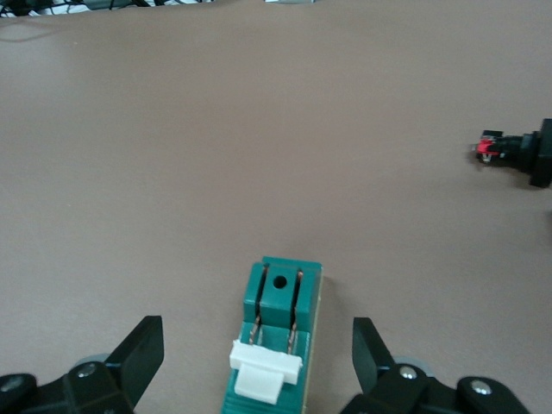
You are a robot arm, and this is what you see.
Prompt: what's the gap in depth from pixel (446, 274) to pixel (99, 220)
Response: 7.1 cm

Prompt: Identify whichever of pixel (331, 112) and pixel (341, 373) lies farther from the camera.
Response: pixel (331, 112)

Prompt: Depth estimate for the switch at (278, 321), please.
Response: 19.8 cm

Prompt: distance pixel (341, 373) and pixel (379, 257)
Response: 9.0 cm

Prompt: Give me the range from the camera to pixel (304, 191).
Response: 30.6 cm

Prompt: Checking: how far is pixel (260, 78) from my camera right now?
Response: 42.5 cm

